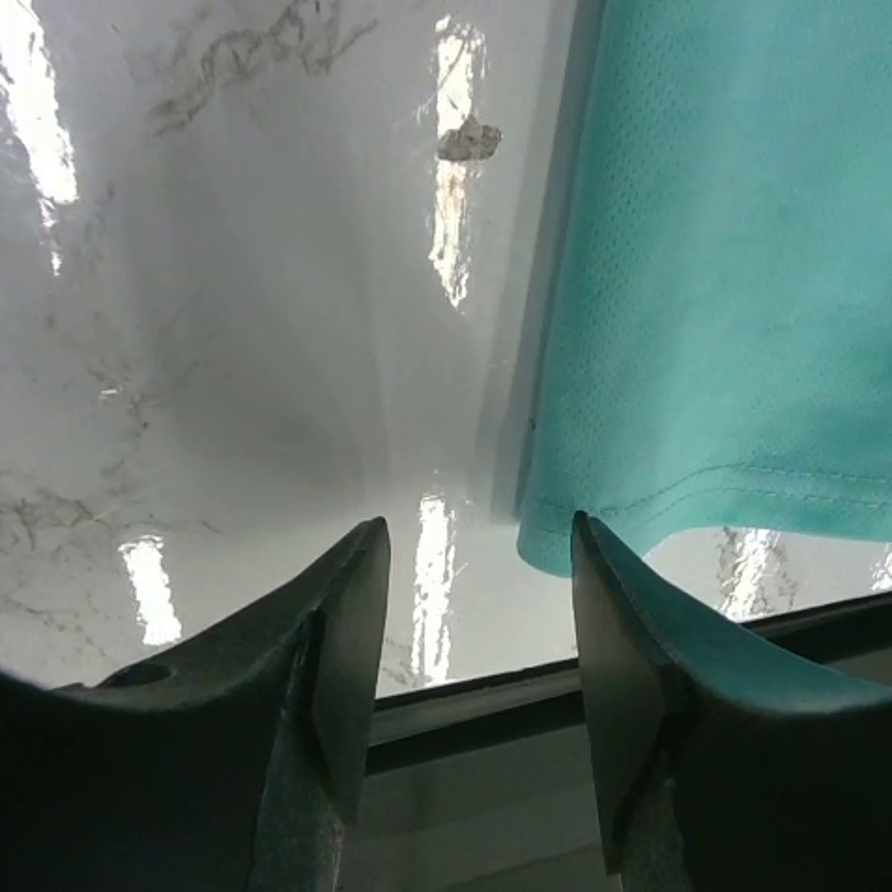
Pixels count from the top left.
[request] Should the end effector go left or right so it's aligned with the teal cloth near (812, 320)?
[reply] right
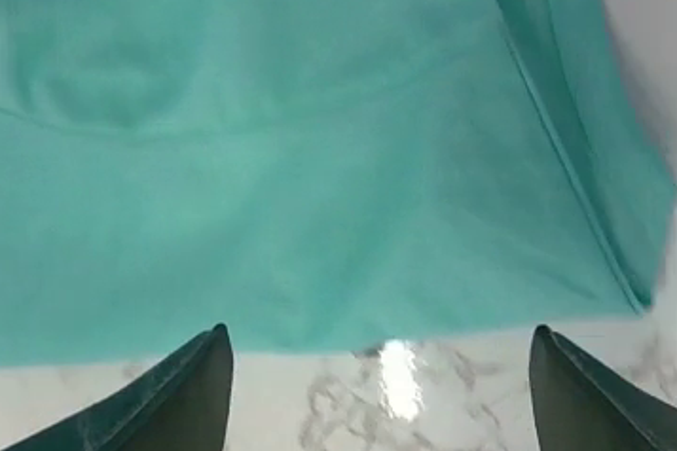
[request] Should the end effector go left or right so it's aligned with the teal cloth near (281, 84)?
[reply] left
